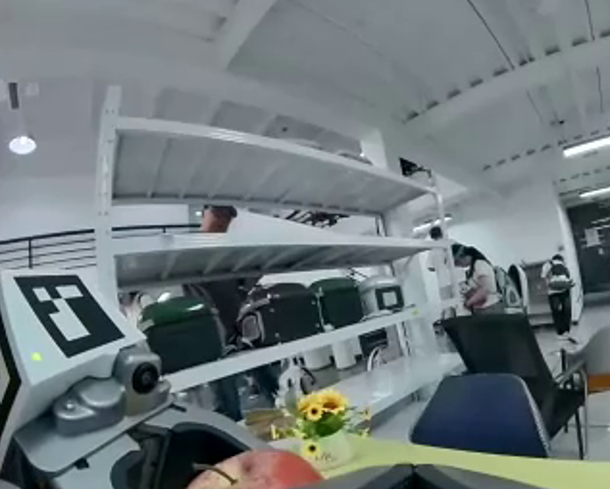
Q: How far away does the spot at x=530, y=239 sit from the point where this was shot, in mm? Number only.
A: 4036
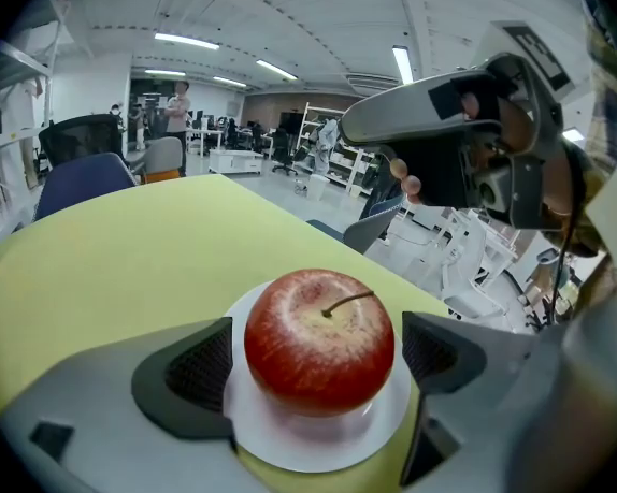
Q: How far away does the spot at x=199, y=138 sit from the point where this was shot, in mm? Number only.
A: 4028
